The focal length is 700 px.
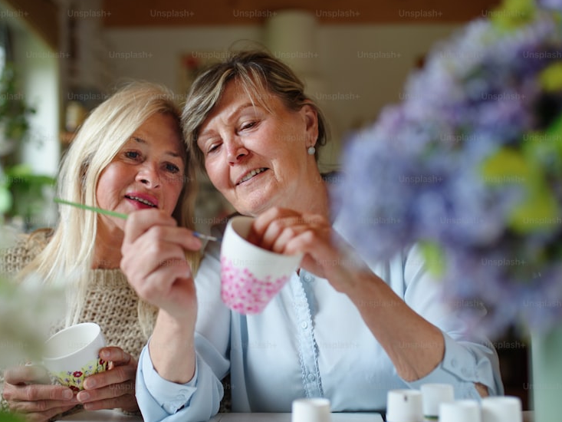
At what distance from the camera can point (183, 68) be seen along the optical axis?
17.4 ft

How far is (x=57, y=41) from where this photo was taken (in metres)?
4.49

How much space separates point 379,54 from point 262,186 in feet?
13.1

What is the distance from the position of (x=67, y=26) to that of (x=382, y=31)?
90.2 inches

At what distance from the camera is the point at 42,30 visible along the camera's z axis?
415cm

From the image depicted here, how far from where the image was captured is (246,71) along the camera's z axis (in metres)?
1.65

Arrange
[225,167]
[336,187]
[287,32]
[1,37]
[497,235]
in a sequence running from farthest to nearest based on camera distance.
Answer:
[287,32] > [1,37] > [225,167] > [336,187] > [497,235]

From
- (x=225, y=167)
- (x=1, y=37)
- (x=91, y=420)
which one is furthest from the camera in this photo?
(x=1, y=37)

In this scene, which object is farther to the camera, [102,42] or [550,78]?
[102,42]

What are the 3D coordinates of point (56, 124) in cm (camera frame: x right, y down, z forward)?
(-140, -54, 436)

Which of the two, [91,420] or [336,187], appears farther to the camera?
[91,420]

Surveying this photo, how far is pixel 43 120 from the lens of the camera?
14.2ft

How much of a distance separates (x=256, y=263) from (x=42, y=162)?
3.74 meters

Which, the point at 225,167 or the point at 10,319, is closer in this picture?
the point at 10,319

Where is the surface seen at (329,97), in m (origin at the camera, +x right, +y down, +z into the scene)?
(0.35, -0.83, 5.23)

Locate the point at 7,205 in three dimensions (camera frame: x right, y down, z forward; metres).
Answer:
(-1.39, -0.03, 3.52)

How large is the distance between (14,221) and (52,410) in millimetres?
2241

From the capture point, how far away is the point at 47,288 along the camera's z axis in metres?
0.60

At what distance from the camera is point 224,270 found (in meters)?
0.95

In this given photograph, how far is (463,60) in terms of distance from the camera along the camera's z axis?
23.2 inches

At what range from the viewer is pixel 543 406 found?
2.06 ft

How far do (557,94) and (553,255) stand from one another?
0.13m

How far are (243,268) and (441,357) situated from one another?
0.45 m
